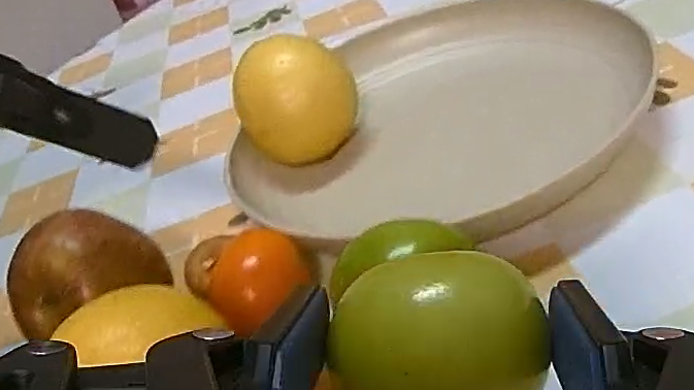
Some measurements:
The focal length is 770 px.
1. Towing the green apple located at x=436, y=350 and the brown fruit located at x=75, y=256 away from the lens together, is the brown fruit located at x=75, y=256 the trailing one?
no
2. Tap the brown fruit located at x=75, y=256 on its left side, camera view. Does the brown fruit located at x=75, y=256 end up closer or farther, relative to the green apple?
closer
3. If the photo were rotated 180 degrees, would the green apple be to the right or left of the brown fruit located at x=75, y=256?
left
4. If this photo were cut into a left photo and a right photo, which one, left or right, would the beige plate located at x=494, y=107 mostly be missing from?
left
